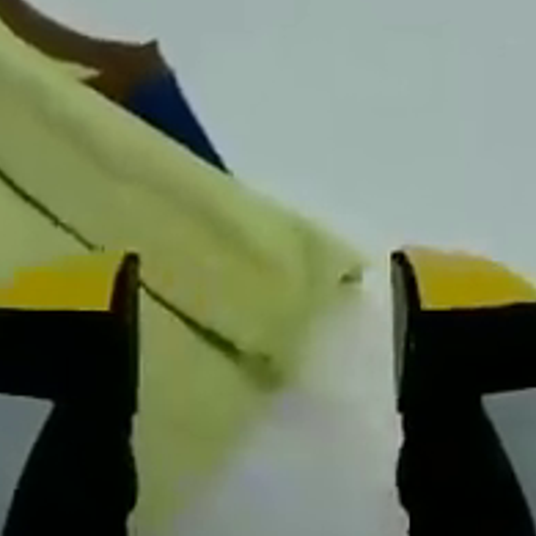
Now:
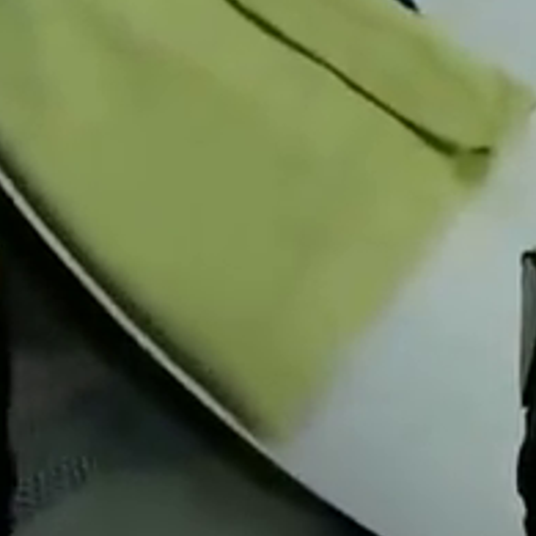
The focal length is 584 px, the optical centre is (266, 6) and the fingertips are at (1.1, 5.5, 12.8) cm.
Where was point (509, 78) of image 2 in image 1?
[318, 235]
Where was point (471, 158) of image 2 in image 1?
[260, 363]
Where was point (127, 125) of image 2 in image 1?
out of view
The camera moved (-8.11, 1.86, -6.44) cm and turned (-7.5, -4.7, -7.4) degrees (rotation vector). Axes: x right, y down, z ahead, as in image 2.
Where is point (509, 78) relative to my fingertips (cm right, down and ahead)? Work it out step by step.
Match in image 1: (318, 235)
Lens distortion: too large to triangulate
Estimated depth ≈ 23.3 cm
Right of the camera ≈ 10.4 cm
Down from the camera ≈ 3.1 cm
Offset = (right, down, depth) - fingertips = (10.4, 3.1, 23.3) - (1.1, 5.5, 12.8) = (9.3, -2.4, 10.5) cm
Between the fingers? no
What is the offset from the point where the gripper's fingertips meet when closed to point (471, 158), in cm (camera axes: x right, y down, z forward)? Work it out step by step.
Match in image 1: (260, 363)
Lens distortion: too large to triangulate
Estimated depth ≈ 22.1 cm
Right of the camera ≈ 8.3 cm
Down from the camera ≈ 6.2 cm
Offset = (right, down, depth) - fingertips = (8.3, 6.2, 22.1) - (1.1, 5.5, 12.8) = (7.2, 0.7, 9.3) cm
Between the fingers? no
